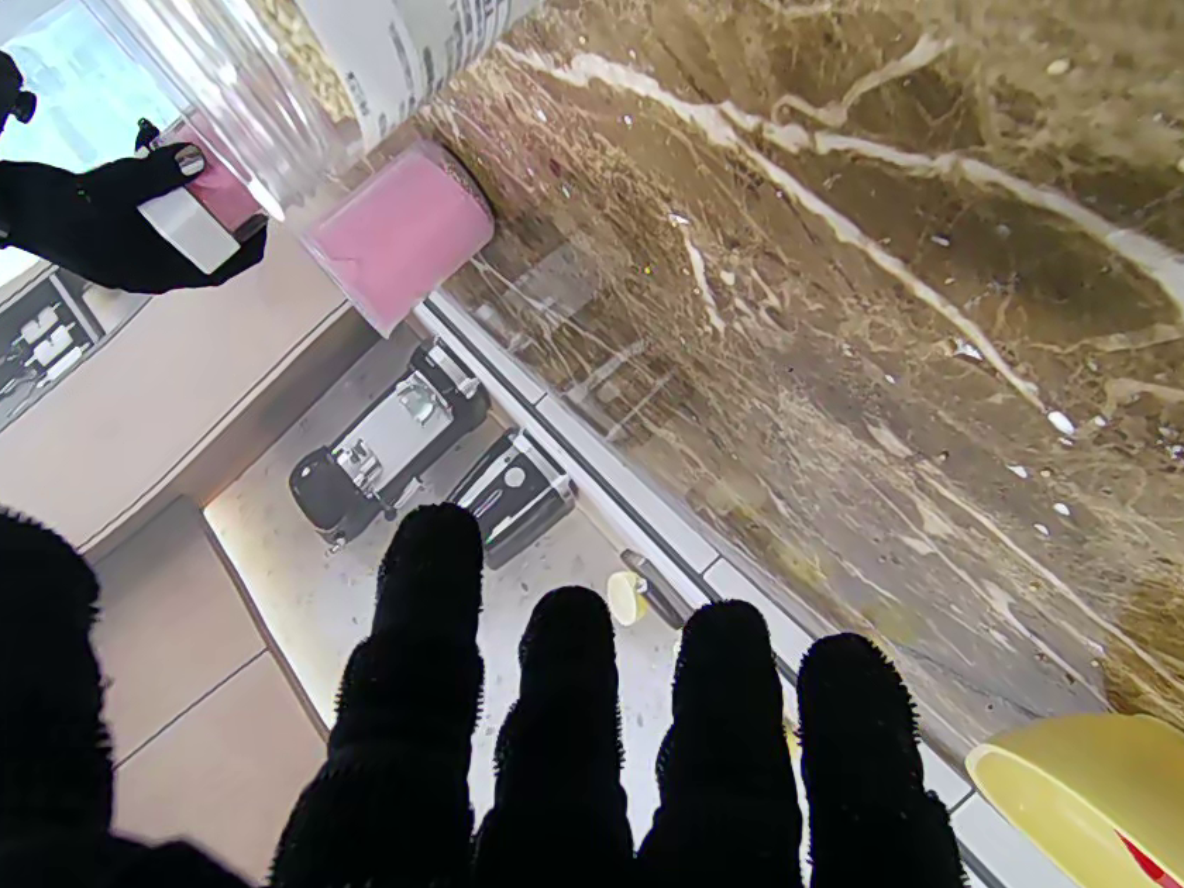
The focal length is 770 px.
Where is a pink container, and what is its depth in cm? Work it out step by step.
Pixel: (409, 229)
Edges: (366, 184), (444, 280)
Size in pixels = √((444 − 366)² + (280 − 184)²) = 124 px
True size ≈ 5.6 cm
Distance = focal length × true size / size in pixels = 770 × 5.6 / 124 = 34.8 cm
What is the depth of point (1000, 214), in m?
0.131
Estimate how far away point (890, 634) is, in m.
0.361
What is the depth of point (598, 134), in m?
0.226
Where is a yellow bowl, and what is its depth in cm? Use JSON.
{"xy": [1093, 775], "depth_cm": 19.8}
